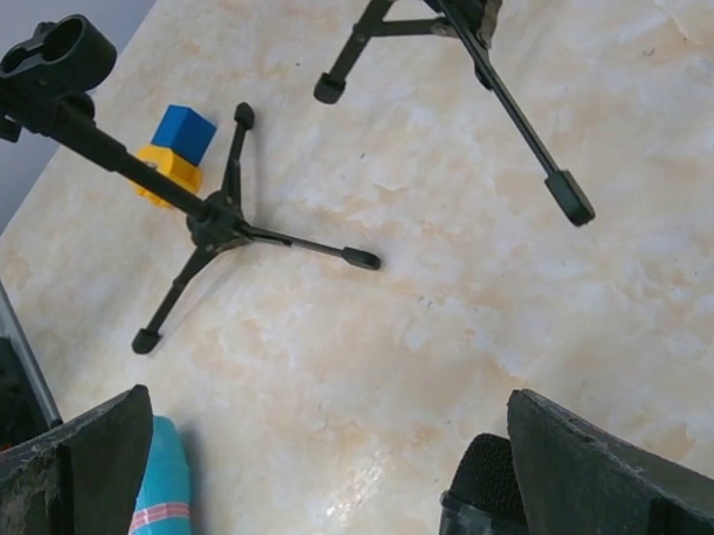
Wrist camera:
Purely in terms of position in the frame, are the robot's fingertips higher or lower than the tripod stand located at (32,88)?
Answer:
The robot's fingertips are lower in the frame.
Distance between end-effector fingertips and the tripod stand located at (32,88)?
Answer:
The fingertips are 23.7 cm from the tripod stand located at (32,88).
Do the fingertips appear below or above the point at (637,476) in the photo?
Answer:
In the photo, the fingertips are above the point at (637,476).
